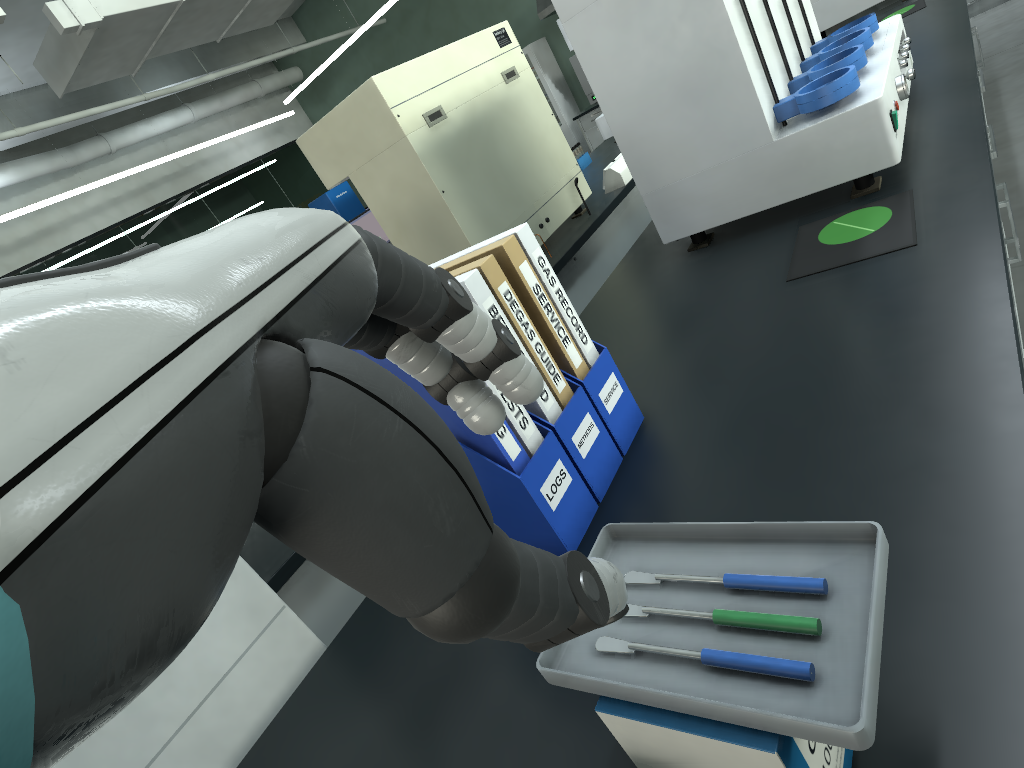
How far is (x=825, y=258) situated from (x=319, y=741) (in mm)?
1027

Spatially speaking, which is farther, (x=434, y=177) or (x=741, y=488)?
(x=434, y=177)

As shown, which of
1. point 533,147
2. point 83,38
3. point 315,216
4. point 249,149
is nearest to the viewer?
point 315,216

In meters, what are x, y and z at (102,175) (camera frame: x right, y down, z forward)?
(-5.154, -2.624, 7.651)

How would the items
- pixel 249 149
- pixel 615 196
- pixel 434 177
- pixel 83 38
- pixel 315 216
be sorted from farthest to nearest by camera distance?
1. pixel 249 149
2. pixel 83 38
3. pixel 615 196
4. pixel 434 177
5. pixel 315 216

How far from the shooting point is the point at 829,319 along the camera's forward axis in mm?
873

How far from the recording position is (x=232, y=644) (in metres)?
0.829

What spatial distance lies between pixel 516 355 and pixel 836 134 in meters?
1.171

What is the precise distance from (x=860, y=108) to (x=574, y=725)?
3.575ft

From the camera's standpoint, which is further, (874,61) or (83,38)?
(83,38)

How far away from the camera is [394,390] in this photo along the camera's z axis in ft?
0.298

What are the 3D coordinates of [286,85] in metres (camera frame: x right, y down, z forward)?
(-3.490, -4.619, 9.407)

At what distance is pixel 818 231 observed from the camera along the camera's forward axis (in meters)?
1.126

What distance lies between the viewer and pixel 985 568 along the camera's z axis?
474 millimetres

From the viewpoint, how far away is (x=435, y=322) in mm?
167

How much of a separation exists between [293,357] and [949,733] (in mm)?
503

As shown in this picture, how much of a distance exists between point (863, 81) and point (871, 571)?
3.775 feet

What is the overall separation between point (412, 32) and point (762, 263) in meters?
8.680

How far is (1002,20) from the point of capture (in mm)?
4601

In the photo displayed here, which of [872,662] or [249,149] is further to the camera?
[249,149]

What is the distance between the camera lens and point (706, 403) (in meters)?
0.857

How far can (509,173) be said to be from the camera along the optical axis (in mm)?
1994

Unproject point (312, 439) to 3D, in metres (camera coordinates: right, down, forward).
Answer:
(-0.027, 0.007, 0.081)
